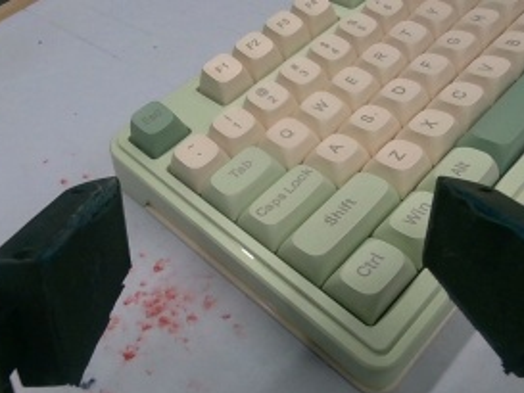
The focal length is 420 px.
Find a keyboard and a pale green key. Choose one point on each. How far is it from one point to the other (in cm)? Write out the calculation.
Keyboard: pixel (381, 94), depth ~ 15.8 cm
Pale green key: pixel (333, 232), depth ~ 12.6 cm
Gap across the image ~ 5.8 cm
Depth gap = 15.8 - 12.6 = 3.2 cm
Distance = sqrt(gap across the image**2 + depth gap**2) = sqrt(5.8**2 + 3.2**2) = 6.6 cm
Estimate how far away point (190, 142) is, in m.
0.15
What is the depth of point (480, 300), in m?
0.08
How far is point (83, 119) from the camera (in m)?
0.24
